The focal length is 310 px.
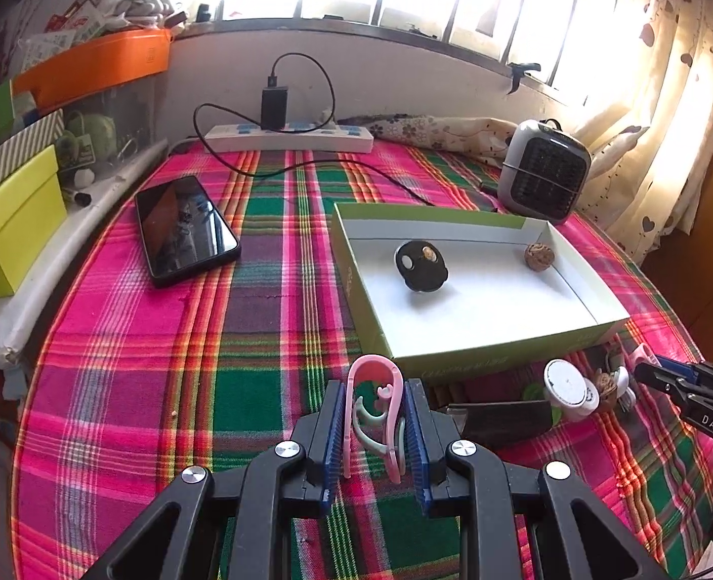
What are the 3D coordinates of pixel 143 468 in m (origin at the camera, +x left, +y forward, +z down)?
(0.107, 0.109, 0.085)

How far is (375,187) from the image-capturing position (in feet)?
1.15

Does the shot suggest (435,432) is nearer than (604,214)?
Yes

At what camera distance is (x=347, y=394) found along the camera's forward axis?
109mm

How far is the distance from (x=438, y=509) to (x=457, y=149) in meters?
0.59

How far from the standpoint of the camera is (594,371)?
194 mm

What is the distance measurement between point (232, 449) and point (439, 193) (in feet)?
1.17

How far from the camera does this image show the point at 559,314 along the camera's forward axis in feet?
0.77

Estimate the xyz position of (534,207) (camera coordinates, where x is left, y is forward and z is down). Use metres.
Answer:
(-0.238, 0.362, -0.115)

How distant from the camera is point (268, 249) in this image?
0.789 ft

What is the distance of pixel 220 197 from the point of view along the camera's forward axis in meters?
0.29

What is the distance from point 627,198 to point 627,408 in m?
0.74

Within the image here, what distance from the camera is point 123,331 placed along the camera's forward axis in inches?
6.40

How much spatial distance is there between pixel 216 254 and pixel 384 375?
162 millimetres

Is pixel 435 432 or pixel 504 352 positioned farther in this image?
pixel 504 352

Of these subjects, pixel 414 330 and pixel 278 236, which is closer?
pixel 414 330

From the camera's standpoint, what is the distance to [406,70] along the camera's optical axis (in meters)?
0.47

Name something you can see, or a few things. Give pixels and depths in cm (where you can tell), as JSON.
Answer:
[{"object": "power strip", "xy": [292, 138], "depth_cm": 40.8}, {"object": "yellow box", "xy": [9, 224]}, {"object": "phone", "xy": [183, 229], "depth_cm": 22.9}, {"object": "dark case", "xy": [505, 416], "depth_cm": 13.3}, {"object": "pink clip", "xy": [373, 359], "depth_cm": 11.6}, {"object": "green-and-white box", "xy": [474, 358], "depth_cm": 15.5}]
